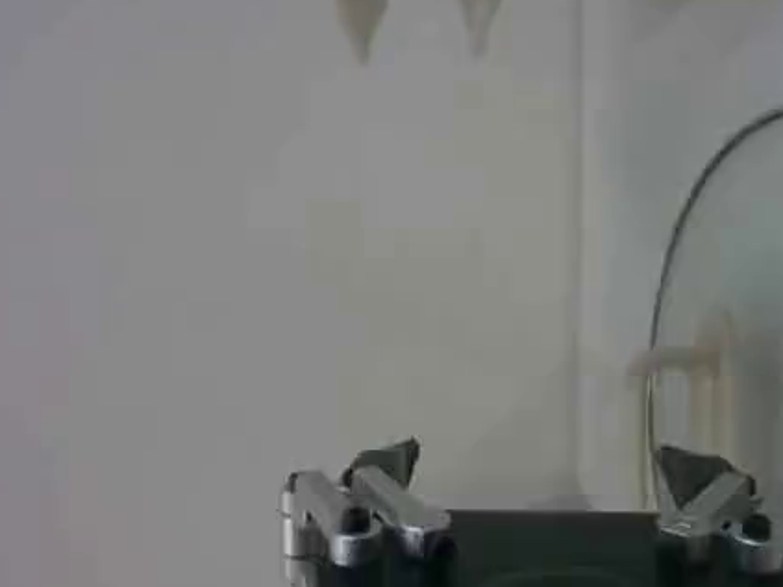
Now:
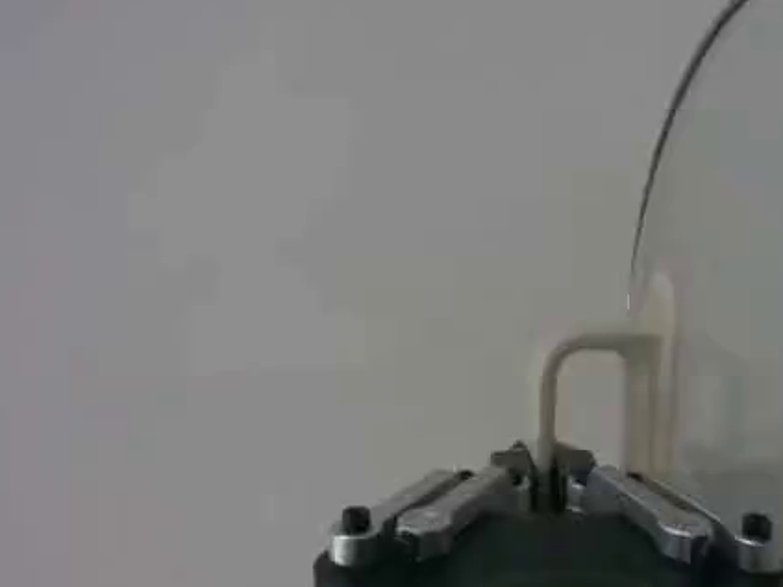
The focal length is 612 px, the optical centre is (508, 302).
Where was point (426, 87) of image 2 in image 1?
[191, 140]
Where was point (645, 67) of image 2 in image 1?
[398, 150]
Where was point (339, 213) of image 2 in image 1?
[88, 248]
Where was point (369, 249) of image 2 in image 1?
[117, 286]
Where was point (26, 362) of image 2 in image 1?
out of view
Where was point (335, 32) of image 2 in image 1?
[102, 75]
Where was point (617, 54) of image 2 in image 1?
[374, 136]
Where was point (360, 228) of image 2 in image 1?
[109, 265]
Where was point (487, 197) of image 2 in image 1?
[244, 248]
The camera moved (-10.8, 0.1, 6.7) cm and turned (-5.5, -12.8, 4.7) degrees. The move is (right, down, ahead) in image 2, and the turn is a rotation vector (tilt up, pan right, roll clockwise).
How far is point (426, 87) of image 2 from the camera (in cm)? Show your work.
Same point in image 1: (191, 140)
Lens distortion: small
With the camera's turn undone = (191, 140) rotated by (5.5, 12.8, -4.7) degrees = (329, 112)
Disparity in x = 329 - 426 = -97 px
Pixels from centre = 329 - 508 = -179 px
Depth = (focal length × move right - pixels from centre × move ahead) / disparity = (612 × (-10.8) - (-179) × 6.7) / (-97) = (-6609.6 - (-1199.3)) / (-97) = -5410.3 / (-97) = 55.8 cm
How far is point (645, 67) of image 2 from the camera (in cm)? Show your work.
Same point in image 1: (398, 150)
Lens distortion: small
With the camera's turn undone = (398, 150) rotated by (5.5, 12.8, -4.7) degrees = (520, 93)
Disparity in x = 520 - 645 = -125 px
Pixels from centre = 520 - 508 = 12 px
Depth = (focal length × move right - pixels from centre × move ahead) / disparity = (612 × (-10.8) - 12 × 6.7) / (-125) = (-6609.6 - 80.4) / (-125) = -6690 / (-125) = 53.5 cm
